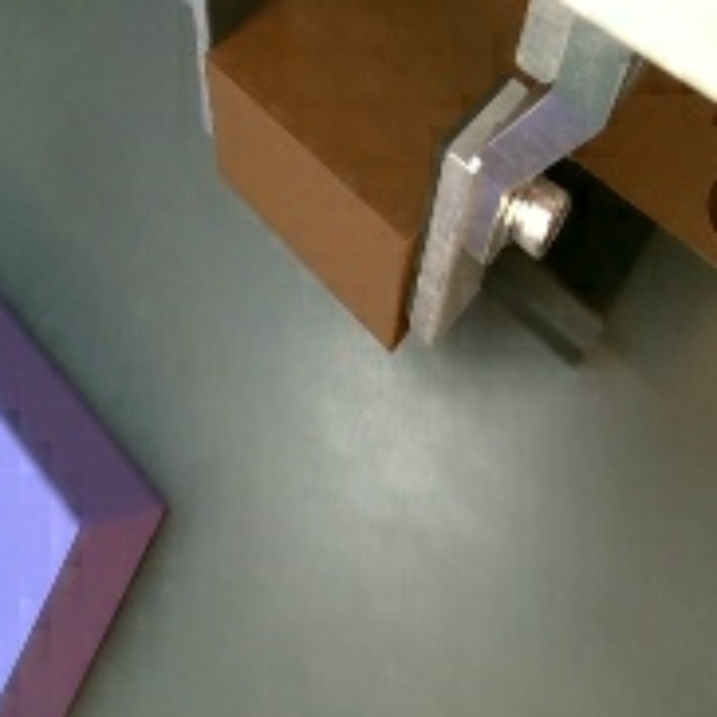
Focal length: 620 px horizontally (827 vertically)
camera range to pixel (395,226): 129 mm.
depth at pixel (604,592): 197 mm.
depth at pixel (588,206): 199 mm.
distance from pixel (332,439) to pixel (155,640): 93 mm.
